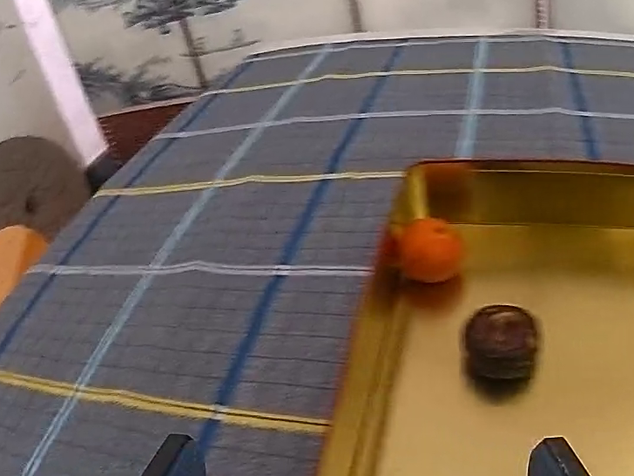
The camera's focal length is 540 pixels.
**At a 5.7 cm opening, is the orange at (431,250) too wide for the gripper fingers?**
No

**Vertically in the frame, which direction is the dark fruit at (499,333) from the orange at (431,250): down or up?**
down

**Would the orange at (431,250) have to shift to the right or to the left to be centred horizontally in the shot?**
left

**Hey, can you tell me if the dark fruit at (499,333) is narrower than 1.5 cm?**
No

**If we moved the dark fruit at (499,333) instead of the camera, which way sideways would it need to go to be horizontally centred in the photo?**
left

